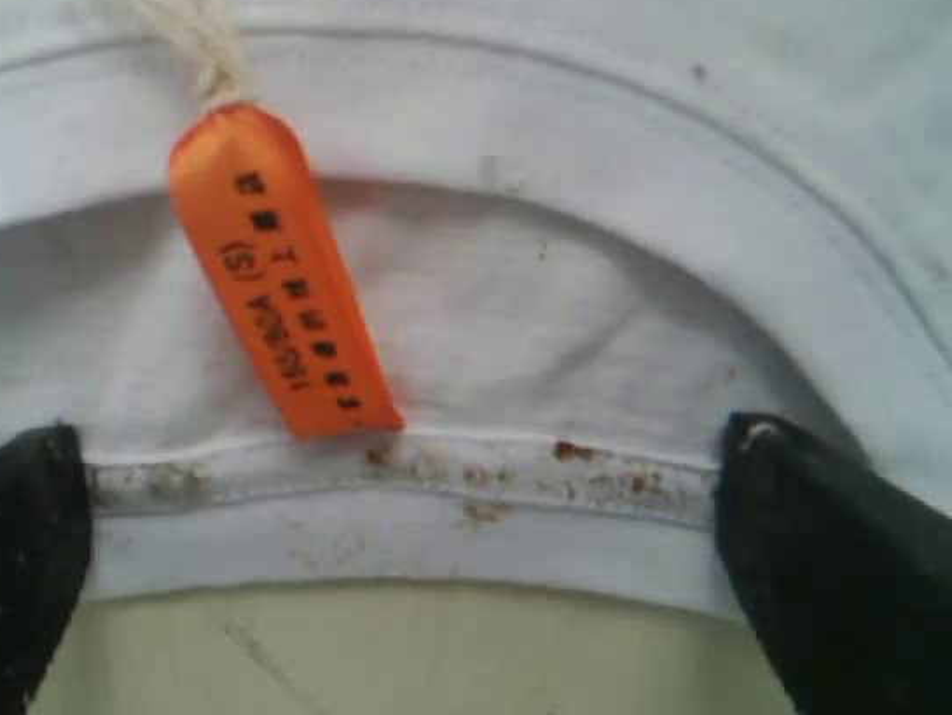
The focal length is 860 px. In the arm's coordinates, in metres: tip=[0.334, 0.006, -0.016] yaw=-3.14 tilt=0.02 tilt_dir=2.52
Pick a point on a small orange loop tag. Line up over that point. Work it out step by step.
Small orange loop tag: at (247, 200)
Where the gripper would land: (401, 473)
Gap right in the image ≈ -0.017 m
Gap up in the image ≈ 0.045 m
Image right, in the arm's axes = (cos(yaw), sin(yaw)) = (cos(-3.14), sin(-3.14)) = (-1.000, -0.002)
Image up, in the arm's axes = (-sin(yaw), cos(yaw)) = (0.002, -1.000)
Move = gap right × image right + gap up × image up = -0.017 × (-1.000, -0.002) + 0.045 × (0.002, -1.000) = (0.017, -0.045) m
New position = tip + move = (0.334, 0.006) + (0.017, -0.045) = (0.351, -0.039) m
Length of the move = √(0.017² + (-0.045)²) = 0.048 m
Already lined up (within 0.02 m)? 0.048 ≥ 0.02, so no
